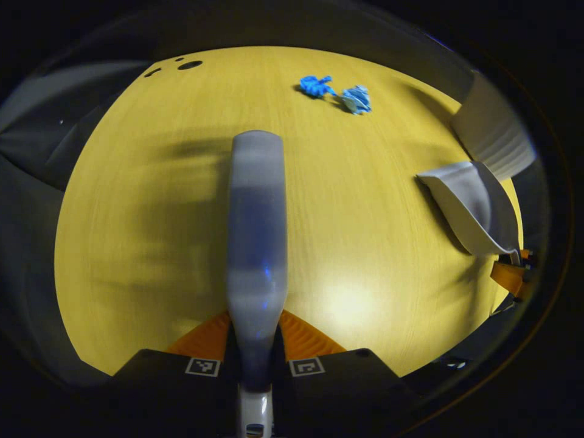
The depth of the point at 217,193 is 6.4 in.
The camera is separated from the point at 373,109 by 9.2 in.
A straight line from the point at 148,121 to the point at 373,109 would be 12.8 in long.
The point at 184,208 is at a depth of 6.0 in.
Out of the point at 148,121 and the point at 289,289, the one further from the camera is the point at 148,121.
The point at 217,193 lies at a distance from the point at 382,250 of about 6.5 in.
Checking the point at 257,356 against the point at 382,250, the one with less depth is the point at 257,356.
